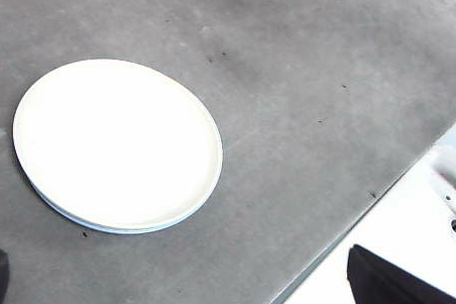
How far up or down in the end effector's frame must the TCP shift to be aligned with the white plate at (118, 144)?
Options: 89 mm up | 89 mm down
89 mm down
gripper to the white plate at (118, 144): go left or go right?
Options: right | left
left
